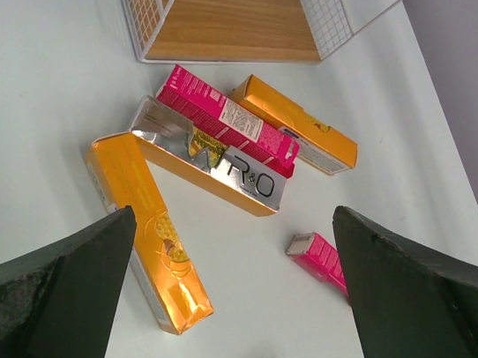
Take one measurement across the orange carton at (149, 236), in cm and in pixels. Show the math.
Physical size ≈ 18.3 cm
Edges: (106, 137), (189, 327)
Apparent size = √((189 − 106)² + (327 − 137)²) = 207 px
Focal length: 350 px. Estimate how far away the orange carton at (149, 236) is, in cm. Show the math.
Depth = focal length × physical size ÷ apparent size = 350 × 18.3 ÷ 207 = 30.9 cm
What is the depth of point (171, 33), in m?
0.412
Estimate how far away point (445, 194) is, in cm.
66.4
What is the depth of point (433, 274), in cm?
7.5
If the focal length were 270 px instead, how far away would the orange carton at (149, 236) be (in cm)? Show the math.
Depth = focal length × physical size ÷ apparent size = 270 × 18.3 ÷ 207 = 23.9 cm
